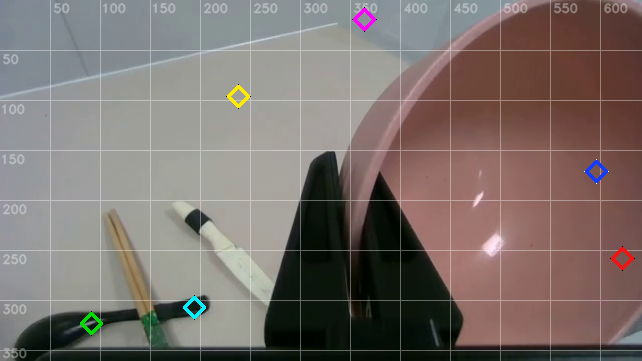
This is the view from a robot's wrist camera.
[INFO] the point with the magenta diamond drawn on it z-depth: 39.8 inches
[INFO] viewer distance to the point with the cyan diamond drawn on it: 13.3 inches
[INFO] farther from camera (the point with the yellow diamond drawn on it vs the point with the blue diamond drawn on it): The point with the yellow diamond drawn on it
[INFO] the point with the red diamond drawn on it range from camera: 5.5 inches
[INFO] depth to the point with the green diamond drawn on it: 12.0 inches
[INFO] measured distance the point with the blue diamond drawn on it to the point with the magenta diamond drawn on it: 39.4 inches
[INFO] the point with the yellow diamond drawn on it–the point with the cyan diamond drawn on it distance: 16.5 inches
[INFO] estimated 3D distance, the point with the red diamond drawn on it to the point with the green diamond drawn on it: 15.6 inches
